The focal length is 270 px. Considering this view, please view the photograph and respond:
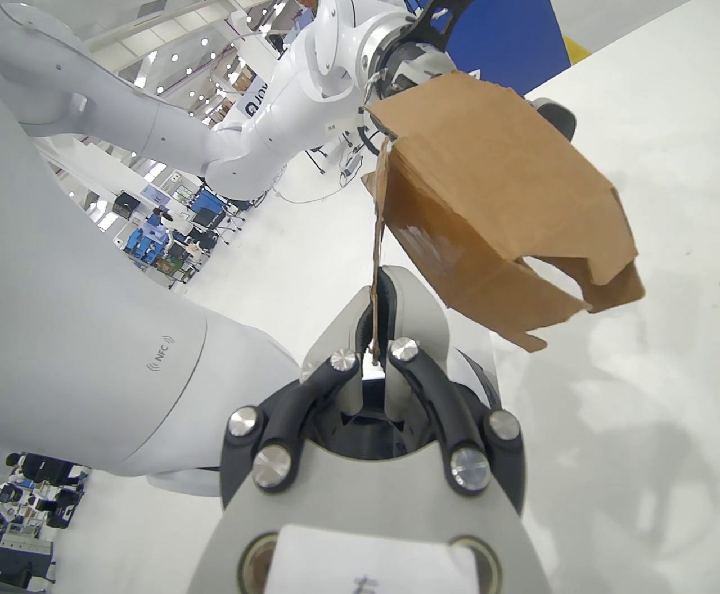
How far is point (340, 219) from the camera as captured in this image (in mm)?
2549

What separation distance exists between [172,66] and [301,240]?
504.6 cm

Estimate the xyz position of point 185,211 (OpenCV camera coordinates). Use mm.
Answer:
(-3044, -1244, 4446)

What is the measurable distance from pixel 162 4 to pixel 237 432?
691.9 cm

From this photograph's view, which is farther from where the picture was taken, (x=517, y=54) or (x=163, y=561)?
(x=163, y=561)

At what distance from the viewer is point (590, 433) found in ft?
0.70

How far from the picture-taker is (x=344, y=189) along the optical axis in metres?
2.88

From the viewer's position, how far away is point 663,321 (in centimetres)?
21.9

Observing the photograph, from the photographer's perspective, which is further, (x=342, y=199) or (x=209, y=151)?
(x=342, y=199)

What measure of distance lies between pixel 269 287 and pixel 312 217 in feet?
2.94

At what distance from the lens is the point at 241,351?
1.209 feet

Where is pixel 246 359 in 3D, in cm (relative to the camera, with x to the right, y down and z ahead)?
(-16.4, 10.5, 37.0)

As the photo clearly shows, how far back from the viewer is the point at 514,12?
0.98 metres

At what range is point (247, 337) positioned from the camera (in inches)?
15.72

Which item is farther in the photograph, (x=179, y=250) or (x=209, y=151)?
(x=179, y=250)

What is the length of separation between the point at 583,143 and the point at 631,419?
358 mm

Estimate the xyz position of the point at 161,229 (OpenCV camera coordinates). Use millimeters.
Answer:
(-3322, -904, 4253)

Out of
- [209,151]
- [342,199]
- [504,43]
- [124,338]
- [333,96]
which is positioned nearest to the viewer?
[124,338]

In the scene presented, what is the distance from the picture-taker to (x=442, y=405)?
0.07m

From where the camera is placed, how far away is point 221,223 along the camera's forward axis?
4.80m

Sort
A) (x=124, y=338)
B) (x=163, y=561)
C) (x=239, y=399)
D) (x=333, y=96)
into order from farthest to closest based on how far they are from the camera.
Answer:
(x=163, y=561) > (x=239, y=399) > (x=333, y=96) > (x=124, y=338)

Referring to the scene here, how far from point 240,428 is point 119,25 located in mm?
6600

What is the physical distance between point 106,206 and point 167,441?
5.59m
